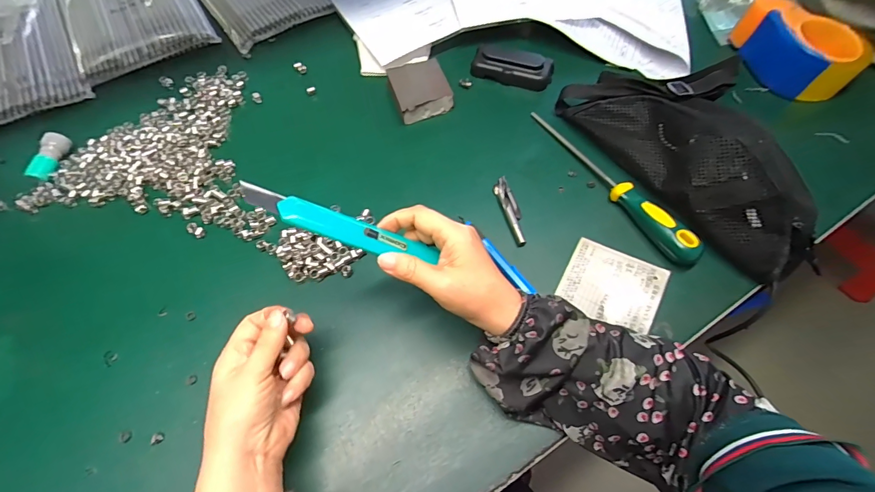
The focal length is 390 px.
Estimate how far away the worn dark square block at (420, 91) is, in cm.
49.9
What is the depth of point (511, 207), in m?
0.41
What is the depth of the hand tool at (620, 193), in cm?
42.4
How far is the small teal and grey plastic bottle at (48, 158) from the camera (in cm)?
45.6
